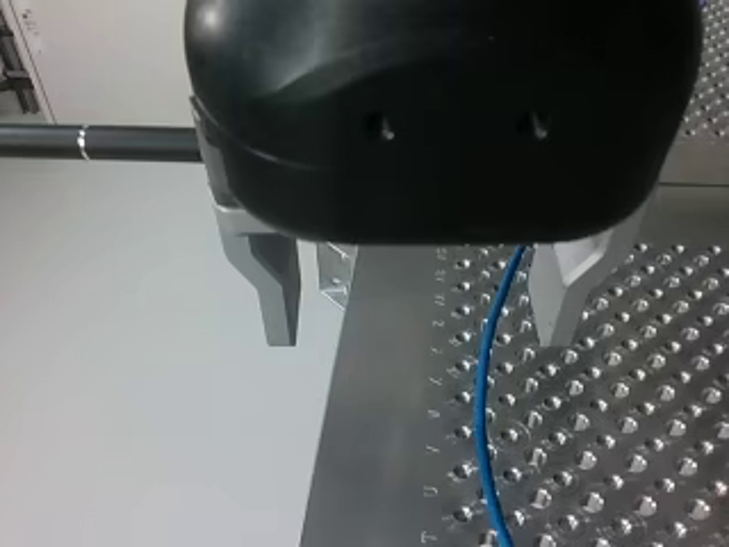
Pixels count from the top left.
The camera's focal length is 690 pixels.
How far back from the lens is pixel (711, 35)? roughly 63.6cm
How far back from the lens is pixel (411, 406)? roughly 31.3cm
How far back from the lens is pixel (137, 149)? roughly 59.1cm
How far back from the lens is pixel (144, 438)? roughly 113.8cm
How far back from the lens is pixel (185, 388)? roughly 122.3cm
How far back from the lens is pixel (465, 331)? roughly 35.1cm
